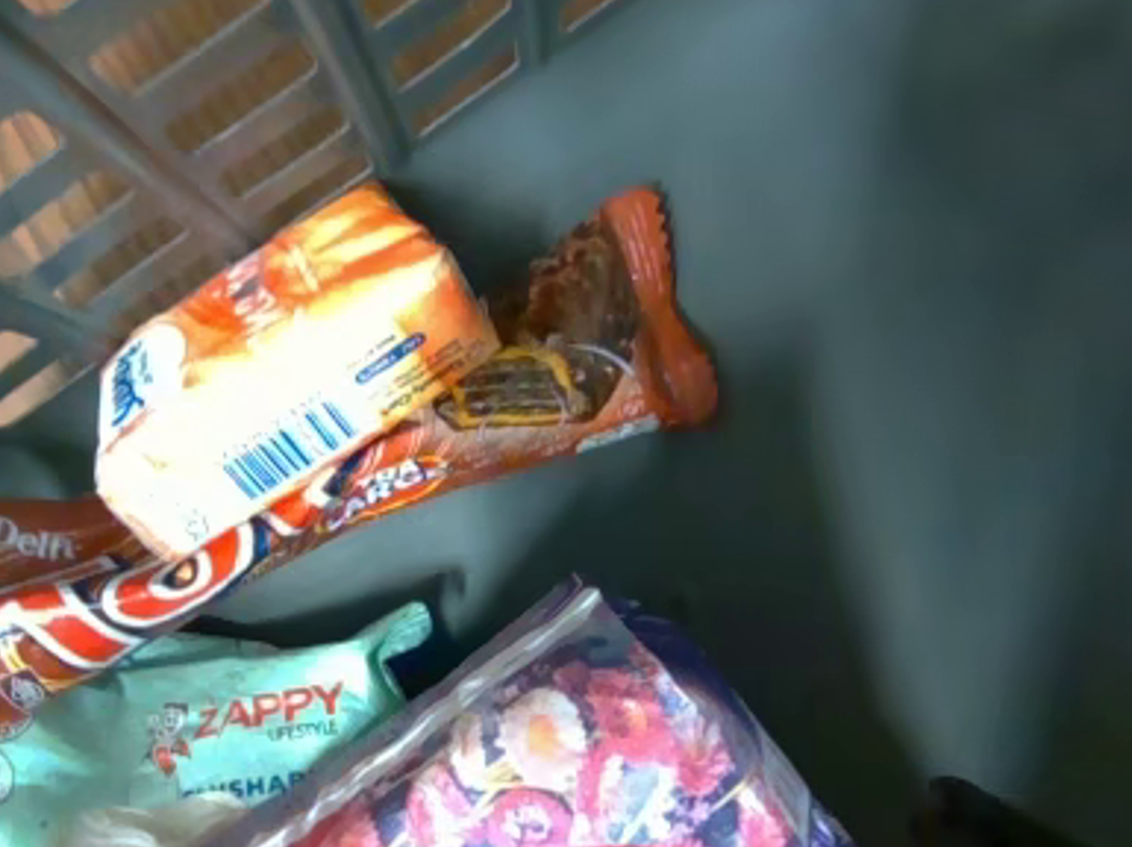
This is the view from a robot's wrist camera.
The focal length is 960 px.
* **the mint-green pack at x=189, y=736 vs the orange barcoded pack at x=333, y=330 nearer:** orange barcoded pack
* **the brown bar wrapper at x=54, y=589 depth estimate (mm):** 182
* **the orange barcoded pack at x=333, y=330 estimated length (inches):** 3.0
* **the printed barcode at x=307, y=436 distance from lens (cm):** 17.4
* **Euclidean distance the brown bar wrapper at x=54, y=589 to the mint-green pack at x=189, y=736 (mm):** 42
